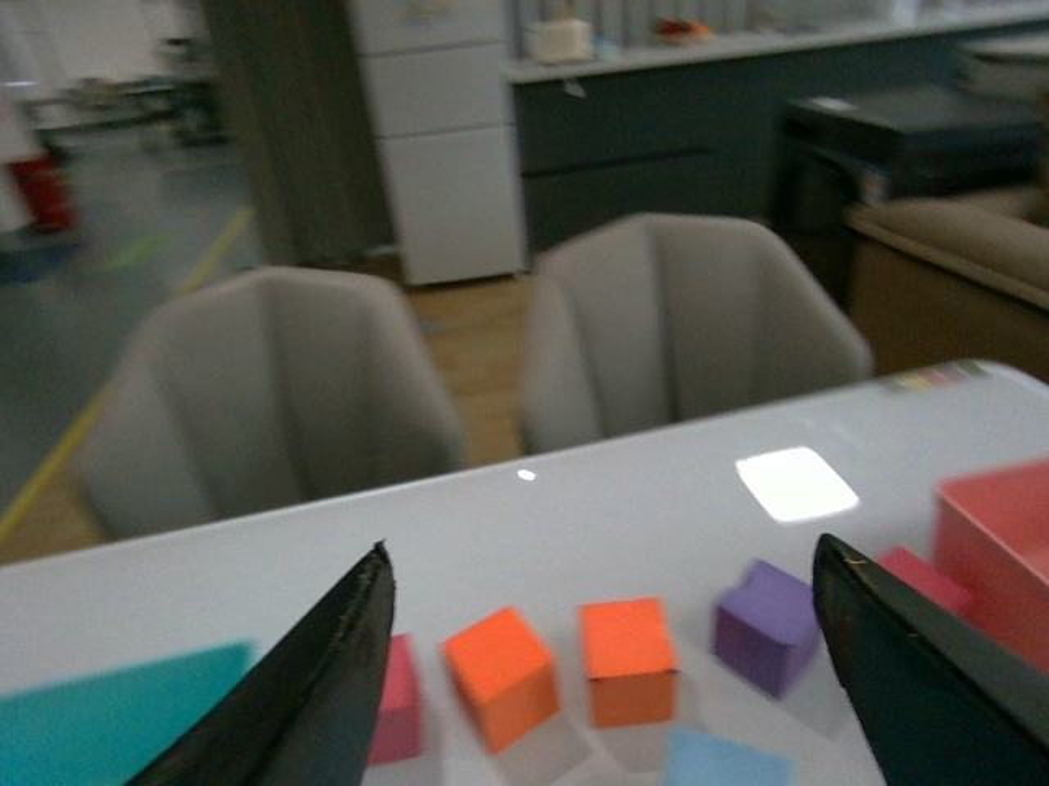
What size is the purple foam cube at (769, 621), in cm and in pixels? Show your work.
True span ≈ 7.7 cm
Endpoints: (737, 670), (797, 580)
Apparent span = √((797 - 737)² + (670 - 580)²) = 108 px
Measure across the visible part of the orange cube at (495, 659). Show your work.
True span ≈ 7.9 cm
Endpoints: (474, 624), (535, 725)
Apparent span = √((535 - 474)² + (725 - 624)²) = 118 px
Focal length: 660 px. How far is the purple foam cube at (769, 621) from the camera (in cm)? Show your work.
Distance from the camera = focal length × true span / apparent span = 660 × 7.7 / 108 = 47.1 cm
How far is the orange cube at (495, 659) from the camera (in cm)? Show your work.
Distance from the camera = focal length × true span / apparent span = 660 × 7.9 / 118 = 44.2 cm
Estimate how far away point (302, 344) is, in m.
0.862
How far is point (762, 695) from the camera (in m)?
0.459
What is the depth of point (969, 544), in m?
0.454
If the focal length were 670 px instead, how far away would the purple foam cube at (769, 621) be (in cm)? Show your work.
Distance from the camera = focal length × true span / apparent span = 670 × 7.7 / 108 = 47.8 cm
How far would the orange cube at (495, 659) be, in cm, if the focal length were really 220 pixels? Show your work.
Distance from the camera = focal length × true span / apparent span = 220 × 7.9 / 118 = 14.7 cm
